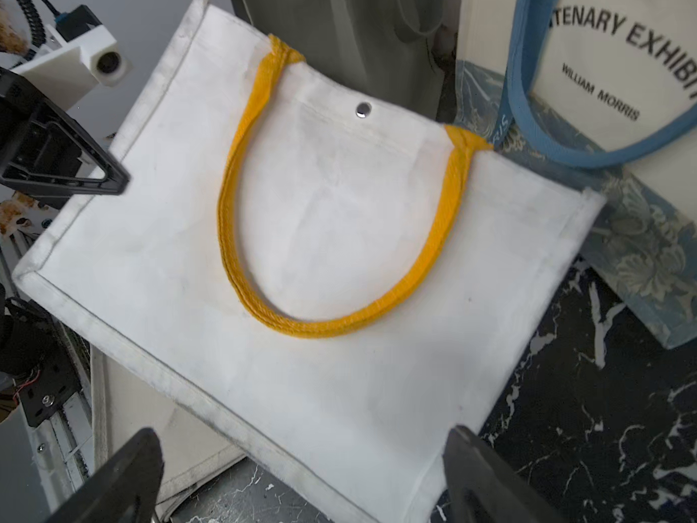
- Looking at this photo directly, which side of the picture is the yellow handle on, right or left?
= right
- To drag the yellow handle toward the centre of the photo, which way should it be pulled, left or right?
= left
